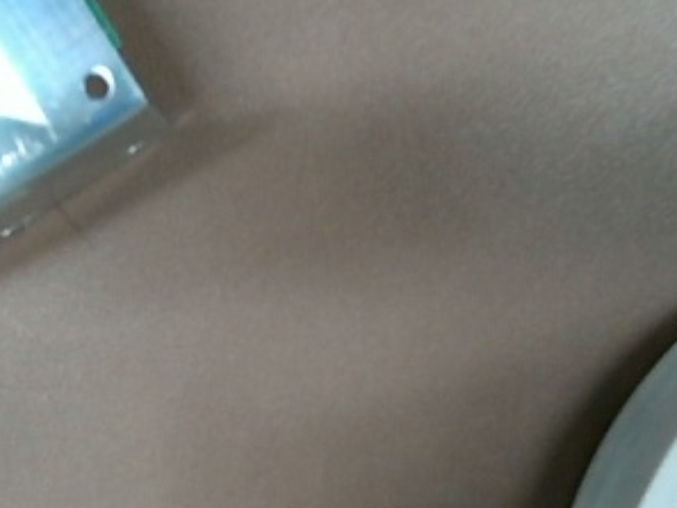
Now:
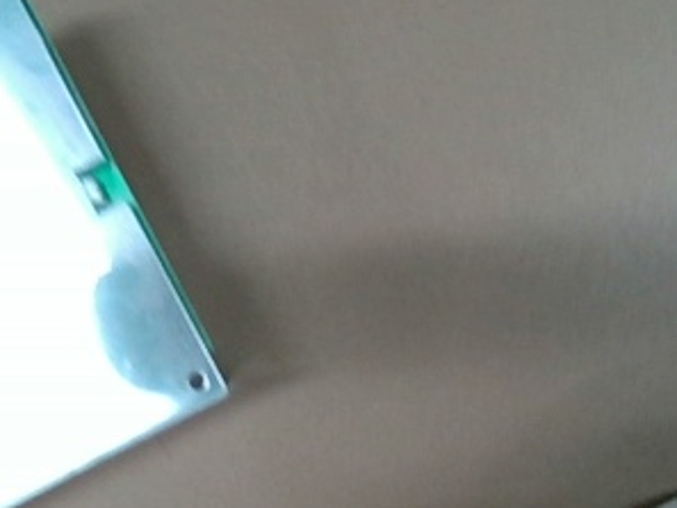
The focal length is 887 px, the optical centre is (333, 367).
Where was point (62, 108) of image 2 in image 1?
out of view
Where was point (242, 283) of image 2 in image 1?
out of view
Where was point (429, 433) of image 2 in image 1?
[447, 192]
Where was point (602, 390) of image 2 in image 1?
out of view
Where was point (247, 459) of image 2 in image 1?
[199, 242]
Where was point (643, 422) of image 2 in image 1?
out of view
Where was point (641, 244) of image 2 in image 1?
out of view
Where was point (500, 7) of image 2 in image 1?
out of view
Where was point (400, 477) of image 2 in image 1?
[410, 254]
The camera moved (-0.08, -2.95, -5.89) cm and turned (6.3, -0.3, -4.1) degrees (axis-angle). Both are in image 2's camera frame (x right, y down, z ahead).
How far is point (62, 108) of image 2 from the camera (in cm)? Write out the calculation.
In image 1: out of view, so can't triangulate
Depth by eye ≈ 17.4 cm
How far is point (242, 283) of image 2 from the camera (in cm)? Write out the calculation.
In image 1: out of view, so can't triangulate
Depth by eye ≈ 21.7 cm
